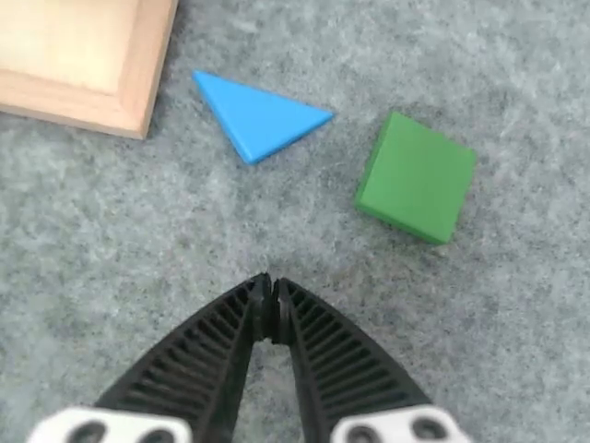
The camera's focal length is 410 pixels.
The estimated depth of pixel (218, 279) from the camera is 13.5 cm.
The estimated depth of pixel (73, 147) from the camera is 13.1 cm.
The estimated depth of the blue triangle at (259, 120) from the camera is 13.5 cm.
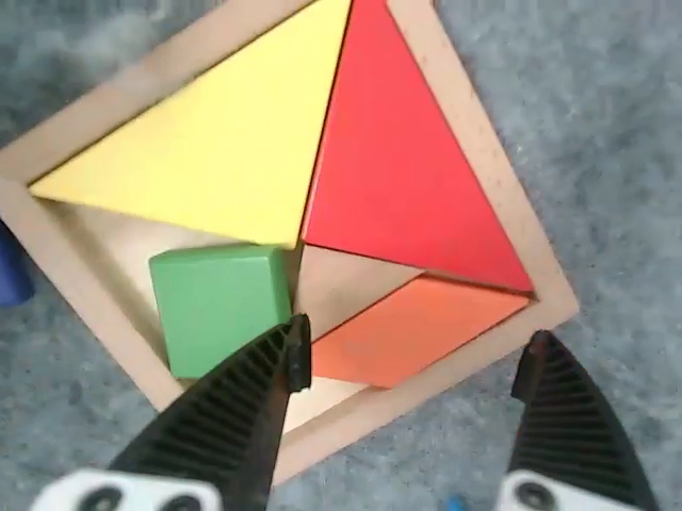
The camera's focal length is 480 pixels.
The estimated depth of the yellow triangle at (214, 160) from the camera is 12.3 cm.
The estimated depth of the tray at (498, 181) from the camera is 13.1 cm.
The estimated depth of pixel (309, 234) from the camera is 12.9 cm.
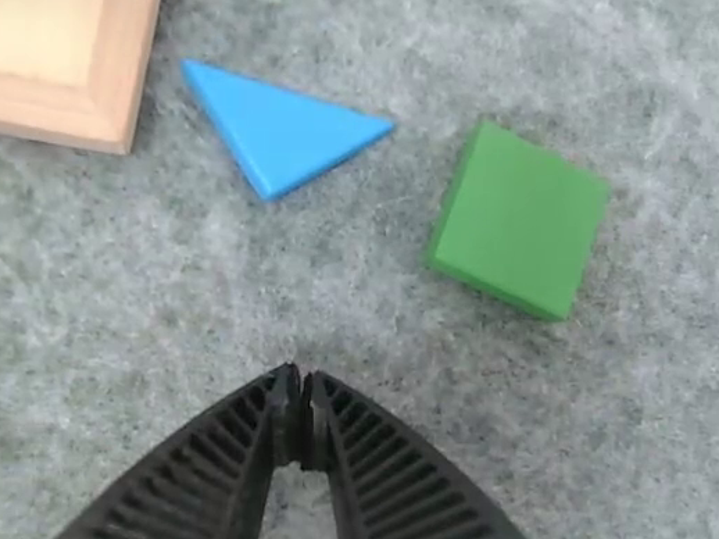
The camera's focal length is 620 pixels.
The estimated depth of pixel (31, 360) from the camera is 12.7 cm.
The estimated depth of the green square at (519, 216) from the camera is 14.4 cm.
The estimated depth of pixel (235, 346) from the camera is 13.6 cm.
